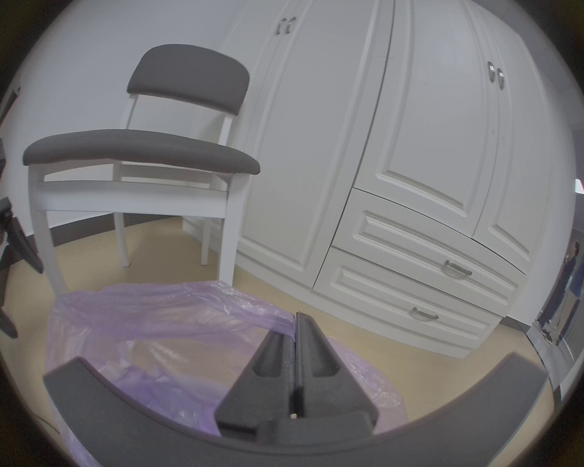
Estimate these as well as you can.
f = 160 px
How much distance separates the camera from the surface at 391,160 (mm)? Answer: 356 mm
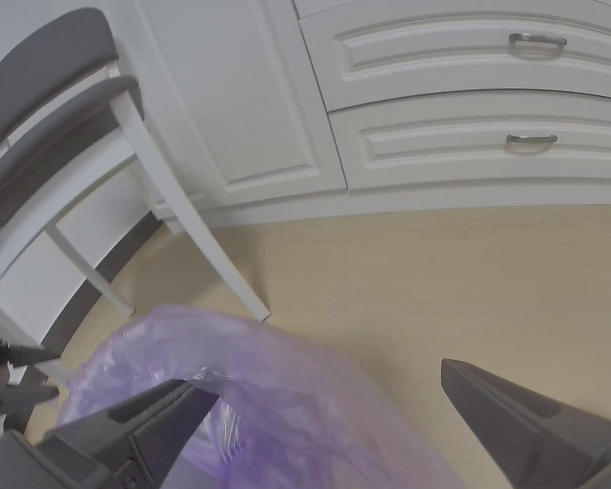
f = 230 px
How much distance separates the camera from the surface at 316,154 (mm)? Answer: 500 mm
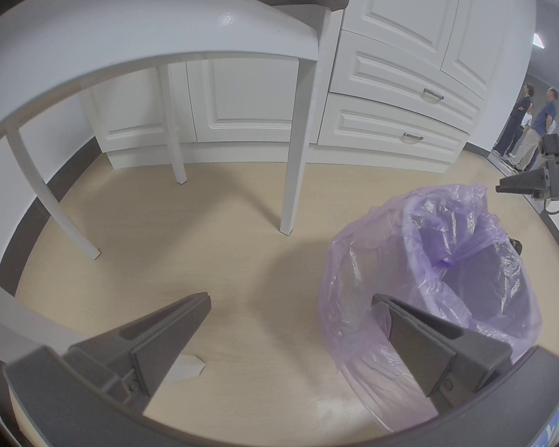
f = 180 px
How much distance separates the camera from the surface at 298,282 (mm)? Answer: 356 mm
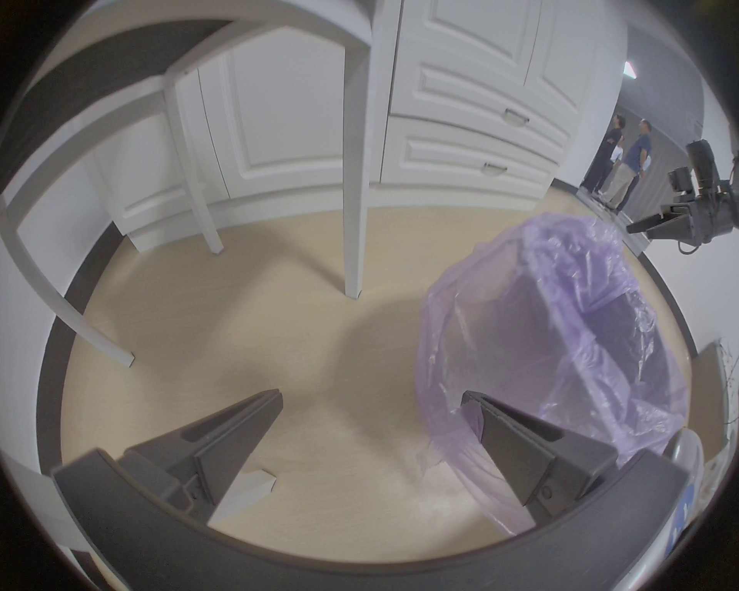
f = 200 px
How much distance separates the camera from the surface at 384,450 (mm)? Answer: 225 mm
